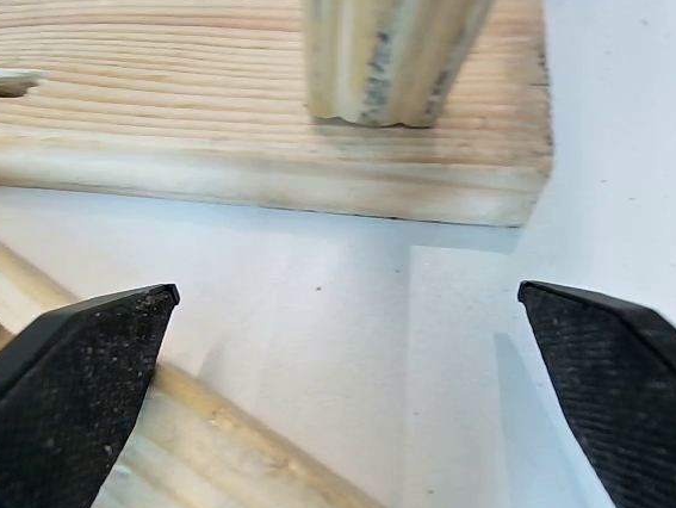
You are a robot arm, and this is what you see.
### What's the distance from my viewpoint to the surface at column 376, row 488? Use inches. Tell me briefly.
Somewhere near 3.5 inches.

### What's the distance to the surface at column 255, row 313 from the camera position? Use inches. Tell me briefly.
Maybe 4.6 inches.

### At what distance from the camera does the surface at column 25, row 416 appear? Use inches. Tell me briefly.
Looks like 2.1 inches.

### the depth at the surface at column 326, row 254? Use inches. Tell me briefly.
Around 4.9 inches.

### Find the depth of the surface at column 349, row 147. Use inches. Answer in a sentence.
It's about 4.5 inches away.

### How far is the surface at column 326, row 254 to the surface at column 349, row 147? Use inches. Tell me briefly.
approx 1.4 inches

